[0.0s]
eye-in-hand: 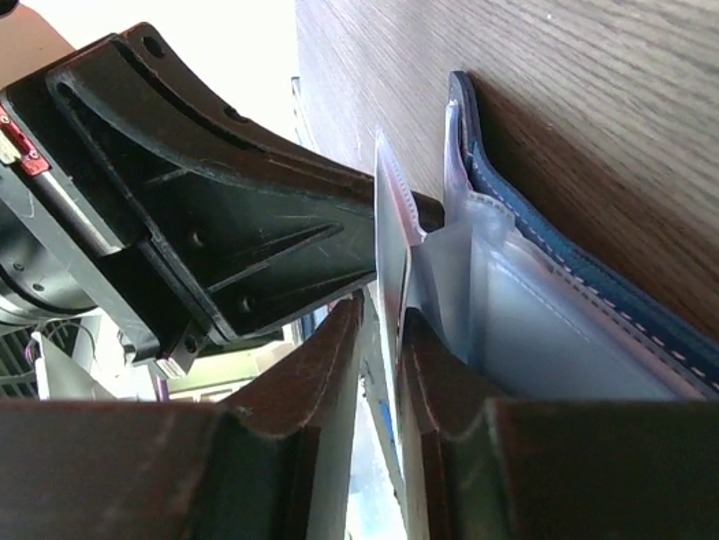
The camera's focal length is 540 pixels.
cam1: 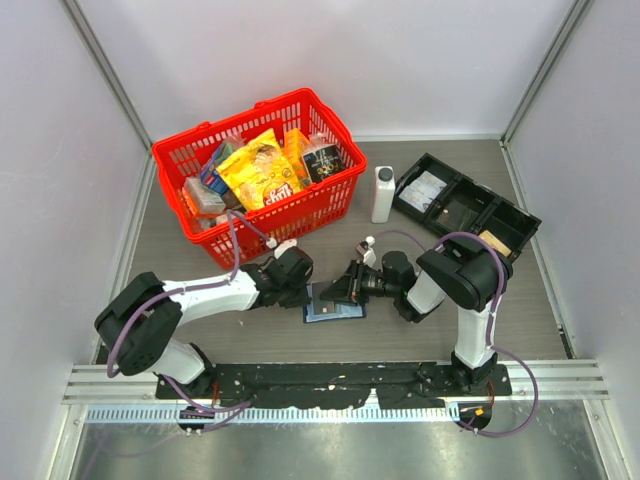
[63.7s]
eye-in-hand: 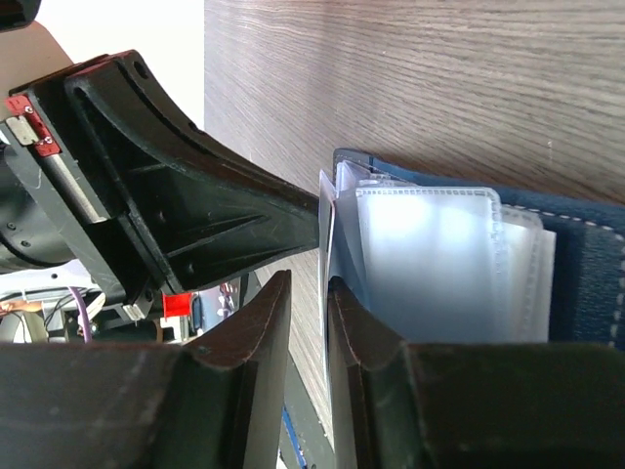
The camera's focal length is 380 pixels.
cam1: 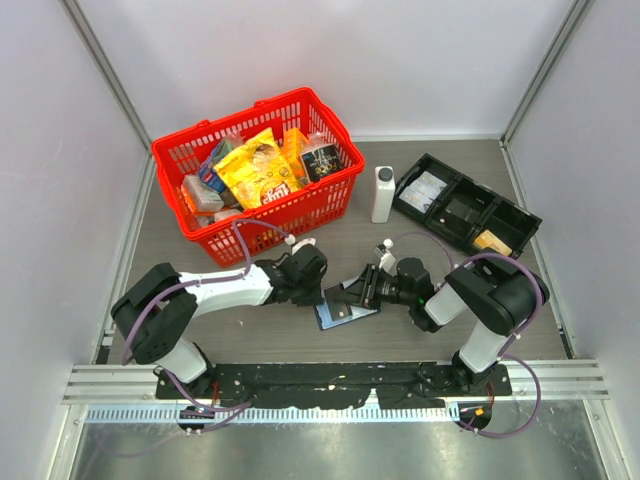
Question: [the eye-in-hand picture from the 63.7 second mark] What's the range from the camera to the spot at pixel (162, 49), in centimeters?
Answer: roughly 61.6 cm

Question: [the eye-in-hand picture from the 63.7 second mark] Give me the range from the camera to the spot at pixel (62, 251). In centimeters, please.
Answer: roughly 16.0 cm

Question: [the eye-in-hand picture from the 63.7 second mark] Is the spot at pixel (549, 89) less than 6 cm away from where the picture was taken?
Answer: no

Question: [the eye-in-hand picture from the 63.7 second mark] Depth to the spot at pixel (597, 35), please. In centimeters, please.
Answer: roughly 8.3 cm

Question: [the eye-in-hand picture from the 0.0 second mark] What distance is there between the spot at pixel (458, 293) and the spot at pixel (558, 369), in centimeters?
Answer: roughly 3.3 cm

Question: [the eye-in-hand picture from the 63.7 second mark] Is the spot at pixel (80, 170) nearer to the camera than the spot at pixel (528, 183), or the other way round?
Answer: the spot at pixel (528, 183)

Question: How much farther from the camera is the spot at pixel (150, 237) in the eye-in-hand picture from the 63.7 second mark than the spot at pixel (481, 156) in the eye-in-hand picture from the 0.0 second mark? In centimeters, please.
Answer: 2.1 cm

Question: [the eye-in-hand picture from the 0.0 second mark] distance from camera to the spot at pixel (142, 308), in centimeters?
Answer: roughly 16.9 cm

